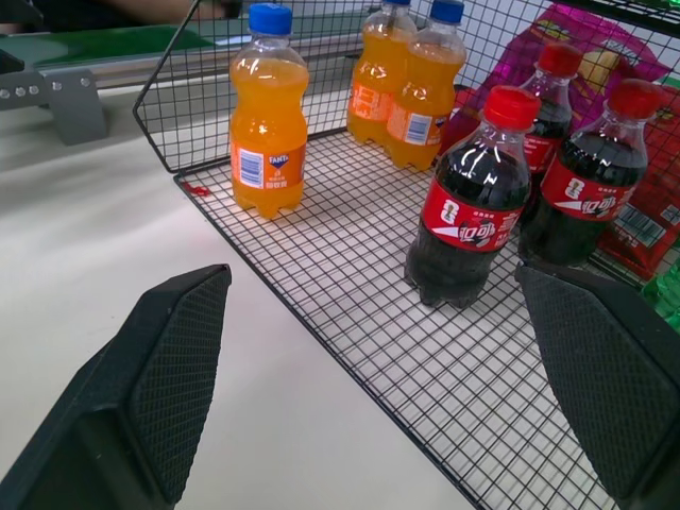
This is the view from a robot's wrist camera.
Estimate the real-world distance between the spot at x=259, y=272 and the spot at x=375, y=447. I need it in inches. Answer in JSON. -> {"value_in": 5.9}
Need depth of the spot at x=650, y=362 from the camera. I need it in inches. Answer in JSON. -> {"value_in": 2.4}
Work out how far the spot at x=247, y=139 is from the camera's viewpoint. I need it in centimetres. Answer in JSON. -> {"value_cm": 31.8}
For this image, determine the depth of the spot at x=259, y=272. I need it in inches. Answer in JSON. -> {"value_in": 12.6}
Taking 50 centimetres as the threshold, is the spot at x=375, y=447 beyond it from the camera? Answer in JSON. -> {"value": false}
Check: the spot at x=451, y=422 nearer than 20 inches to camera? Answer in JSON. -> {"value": true}
